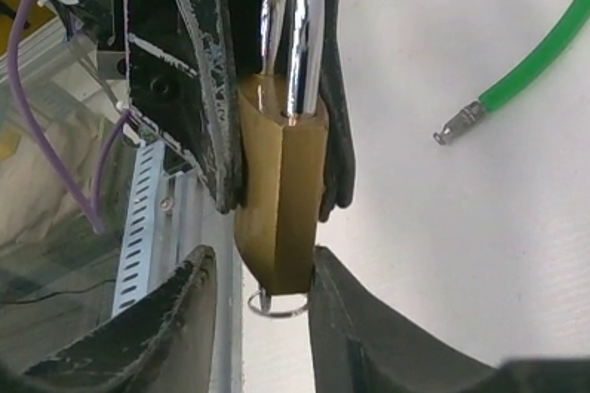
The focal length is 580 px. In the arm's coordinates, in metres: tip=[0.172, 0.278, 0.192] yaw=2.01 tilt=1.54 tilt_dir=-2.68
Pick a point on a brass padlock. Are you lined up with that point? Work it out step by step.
Brass padlock: at (279, 178)
Where the gripper would land if lowered straight down: (262, 257)
Offset right in the image ≈ 0.026 m
Offset up in the image ≈ -0.007 m (measured parallel to the ground, though from here the point appears above the landing spot)
Image right, in the arm's axes = (cos(yaw), sin(yaw)) = (cos(2.01), sin(2.01)) = (-0.425, 0.905)
Image up, in the arm's axes = (-sin(yaw), cos(yaw)) = (-0.905, -0.425)
Move = offset right × image right + offset up × image up = 0.026 × (-0.425, 0.905) + (-0.007) × (-0.905, -0.425) = (-0.005, 0.027) m
New position = tip + move = (0.172, 0.278) + (-0.005, 0.027) = (0.167, 0.305) m
Distance to move = √((-0.005)² + 0.027²) = 0.027 m
Lined up (within 0.02 m)? 0.027 ≥ 0.02, so no
